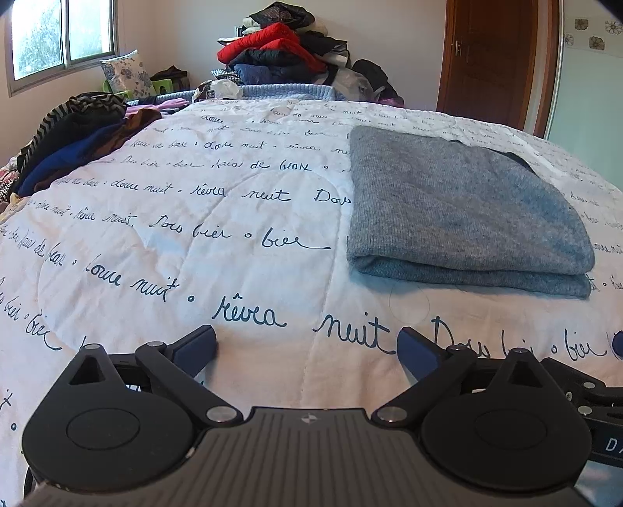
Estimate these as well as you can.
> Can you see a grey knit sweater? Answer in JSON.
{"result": true}
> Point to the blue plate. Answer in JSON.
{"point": null}
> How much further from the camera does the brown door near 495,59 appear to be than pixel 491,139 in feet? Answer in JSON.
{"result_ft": 3.7}
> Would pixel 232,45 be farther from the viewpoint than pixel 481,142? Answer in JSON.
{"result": true}
